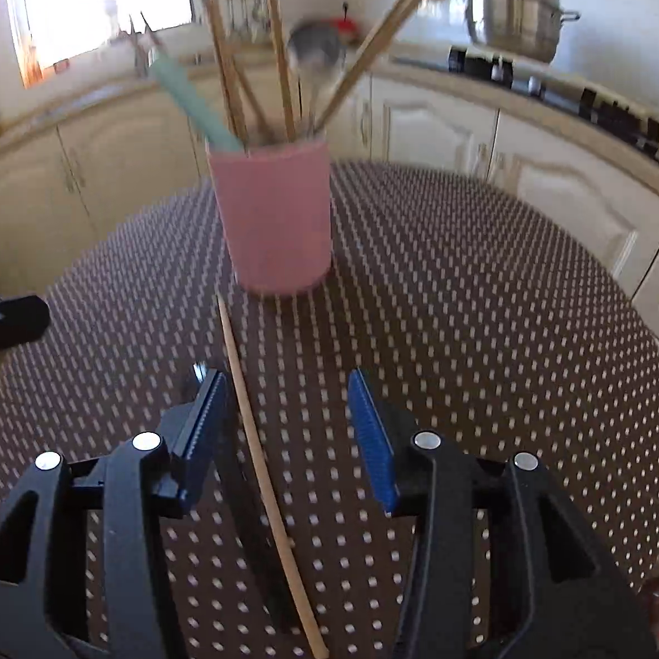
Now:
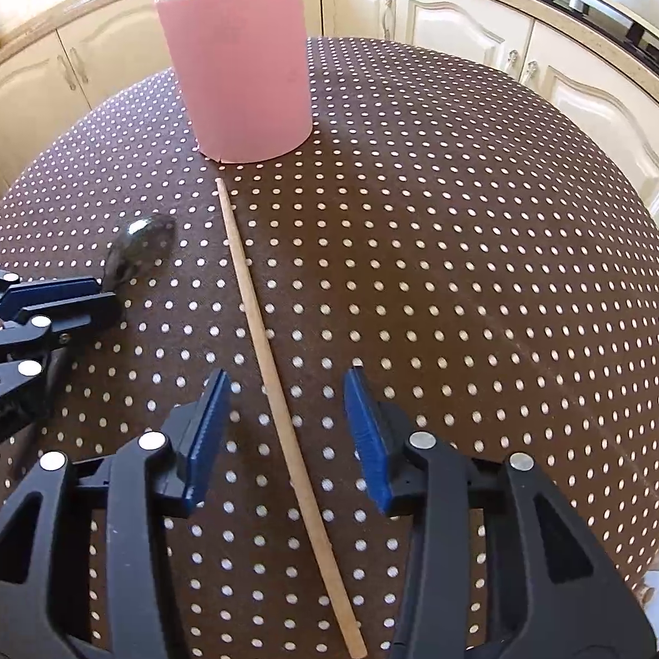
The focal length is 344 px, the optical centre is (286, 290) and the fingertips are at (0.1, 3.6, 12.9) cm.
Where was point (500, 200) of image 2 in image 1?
[487, 304]
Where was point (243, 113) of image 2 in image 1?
[282, 255]
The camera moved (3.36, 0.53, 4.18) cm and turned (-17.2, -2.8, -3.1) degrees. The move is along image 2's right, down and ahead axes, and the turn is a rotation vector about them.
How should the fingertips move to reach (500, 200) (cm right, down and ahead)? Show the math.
In image 1: (487, 304)
Lens distortion: too large to triangulate
Depth ≈ 15.8 cm
Right of the camera ≈ 11.8 cm
Down from the camera ≈ -5.0 cm
From the fingertips = (right, down, depth) − fingertips = (11.8, -5.0, 15.8) − (0.1, 3.6, 12.9) = (11.7, -8.6, 2.9) cm
Would closing now pinch that exact spot? no
